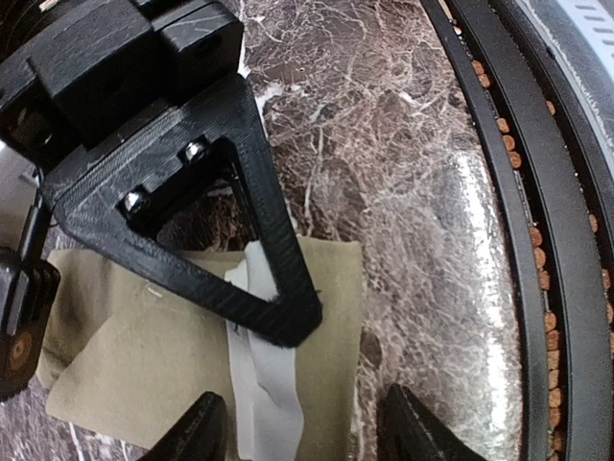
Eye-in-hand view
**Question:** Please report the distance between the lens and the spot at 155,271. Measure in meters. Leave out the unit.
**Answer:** 0.078

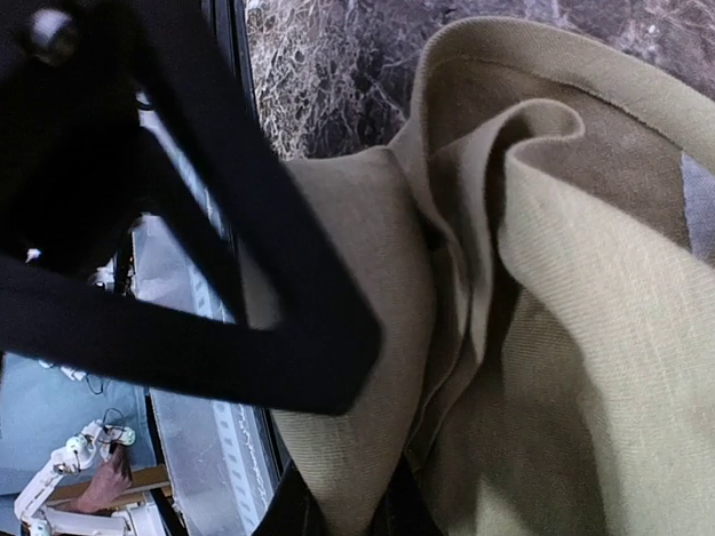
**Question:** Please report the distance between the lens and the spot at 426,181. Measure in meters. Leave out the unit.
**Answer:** 0.075

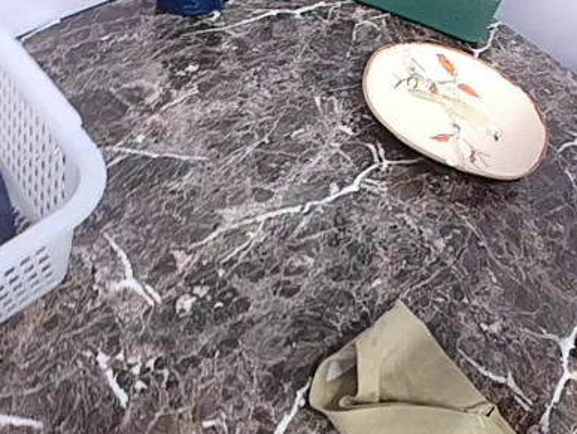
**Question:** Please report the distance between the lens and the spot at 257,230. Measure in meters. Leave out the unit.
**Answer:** 0.378

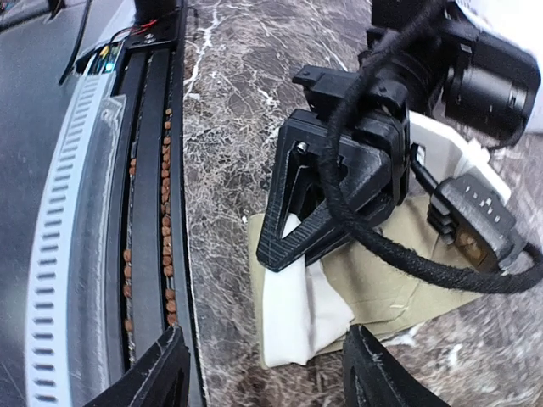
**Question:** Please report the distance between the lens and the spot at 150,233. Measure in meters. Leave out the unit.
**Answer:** 0.193

